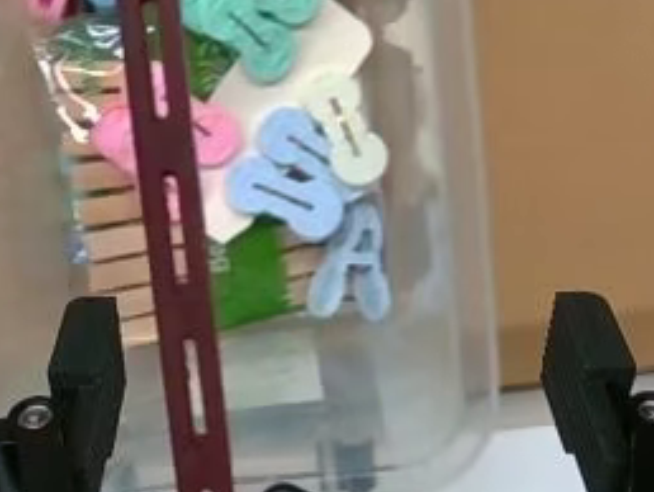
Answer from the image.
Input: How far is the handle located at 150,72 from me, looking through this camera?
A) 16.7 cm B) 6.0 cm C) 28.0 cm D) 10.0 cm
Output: C
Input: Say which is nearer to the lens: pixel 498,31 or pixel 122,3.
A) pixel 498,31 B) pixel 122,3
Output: B
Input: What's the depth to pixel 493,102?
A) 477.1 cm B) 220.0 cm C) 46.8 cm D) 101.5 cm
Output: C
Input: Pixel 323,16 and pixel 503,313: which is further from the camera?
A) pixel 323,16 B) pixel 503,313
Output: B
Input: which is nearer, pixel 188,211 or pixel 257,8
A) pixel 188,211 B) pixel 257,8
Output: A
